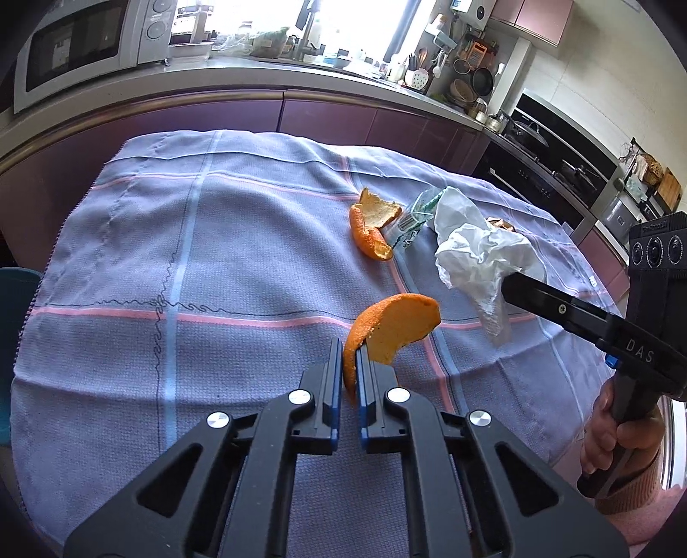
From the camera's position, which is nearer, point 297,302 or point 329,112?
point 297,302

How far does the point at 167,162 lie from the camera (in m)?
0.21

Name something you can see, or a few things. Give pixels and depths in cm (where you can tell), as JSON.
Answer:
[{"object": "purple-fronted kitchen counter", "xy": [258, 95], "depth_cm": 44.7}, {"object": "green-and-clear wrapper", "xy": [414, 219]}, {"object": "teal bin", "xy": [15, 309]}, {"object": "purple checked cloth", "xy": [215, 258], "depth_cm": 16.5}, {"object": "curved orange peel", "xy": [397, 329], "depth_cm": 13.4}]

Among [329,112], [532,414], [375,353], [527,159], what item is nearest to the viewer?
[375,353]

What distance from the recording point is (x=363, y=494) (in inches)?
3.77

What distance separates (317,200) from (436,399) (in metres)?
0.20

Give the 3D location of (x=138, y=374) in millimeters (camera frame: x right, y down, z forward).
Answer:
(-107, 50, 97)

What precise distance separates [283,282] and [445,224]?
0.12 metres

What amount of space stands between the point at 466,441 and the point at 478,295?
0.09 metres

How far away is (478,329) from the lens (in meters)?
0.20

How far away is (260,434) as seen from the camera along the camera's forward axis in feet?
0.20

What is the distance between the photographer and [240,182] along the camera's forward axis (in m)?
0.22

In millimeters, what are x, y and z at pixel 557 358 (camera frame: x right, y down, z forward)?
(225, 87, 206)

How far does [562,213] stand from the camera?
1.15m

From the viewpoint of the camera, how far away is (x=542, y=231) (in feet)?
1.50

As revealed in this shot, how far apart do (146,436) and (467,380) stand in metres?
0.20

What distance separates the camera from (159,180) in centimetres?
18.7

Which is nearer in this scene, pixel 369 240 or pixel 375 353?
pixel 375 353
